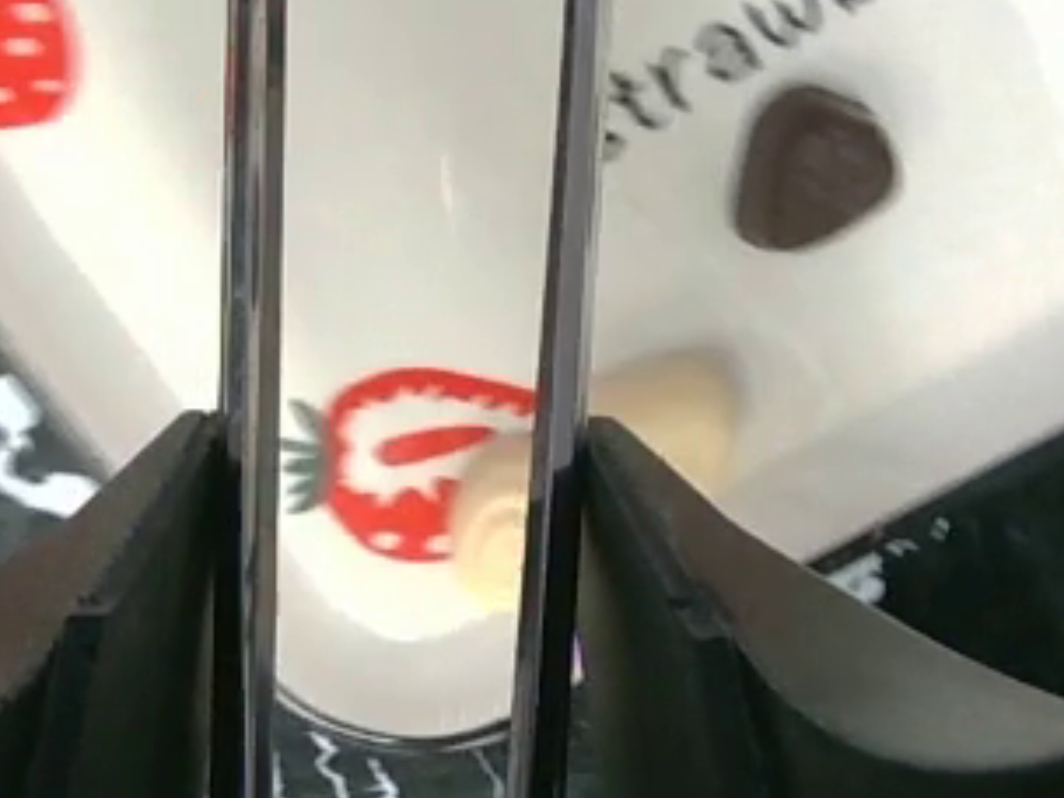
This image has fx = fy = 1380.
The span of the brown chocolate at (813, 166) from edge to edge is 2.8 cm.
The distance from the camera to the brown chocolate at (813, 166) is 26.0 cm.
